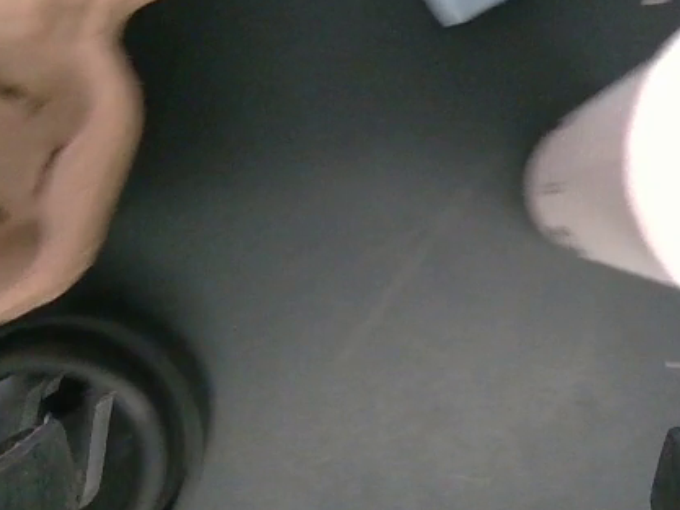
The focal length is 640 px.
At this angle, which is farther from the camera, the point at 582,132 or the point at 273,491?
the point at 273,491

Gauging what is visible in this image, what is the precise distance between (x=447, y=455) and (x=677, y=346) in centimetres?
11.5

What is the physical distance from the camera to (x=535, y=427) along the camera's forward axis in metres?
0.28

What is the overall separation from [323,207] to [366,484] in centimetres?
11.8

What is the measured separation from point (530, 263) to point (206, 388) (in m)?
0.15

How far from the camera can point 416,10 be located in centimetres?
26.6

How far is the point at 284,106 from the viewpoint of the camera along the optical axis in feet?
0.86

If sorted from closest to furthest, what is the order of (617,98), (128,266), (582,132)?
(617,98), (582,132), (128,266)

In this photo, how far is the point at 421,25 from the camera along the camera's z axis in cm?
26.7

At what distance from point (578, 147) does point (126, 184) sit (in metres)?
0.17

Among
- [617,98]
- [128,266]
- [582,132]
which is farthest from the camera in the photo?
[128,266]

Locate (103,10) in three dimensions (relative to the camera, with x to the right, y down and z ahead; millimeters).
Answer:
(-74, -77, 201)

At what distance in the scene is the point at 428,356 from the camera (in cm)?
27.2

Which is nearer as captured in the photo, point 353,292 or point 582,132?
point 582,132

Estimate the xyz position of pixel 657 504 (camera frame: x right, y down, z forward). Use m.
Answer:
(0.047, 0.037, 0.093)

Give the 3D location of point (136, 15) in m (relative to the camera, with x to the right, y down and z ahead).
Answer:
(-0.082, -0.096, 0.257)

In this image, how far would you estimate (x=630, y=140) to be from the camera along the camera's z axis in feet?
0.54

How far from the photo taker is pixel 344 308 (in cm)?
26.8

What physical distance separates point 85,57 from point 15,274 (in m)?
0.07

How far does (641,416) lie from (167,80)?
0.25m

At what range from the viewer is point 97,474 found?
0.663 ft

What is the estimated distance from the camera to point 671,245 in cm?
16.6
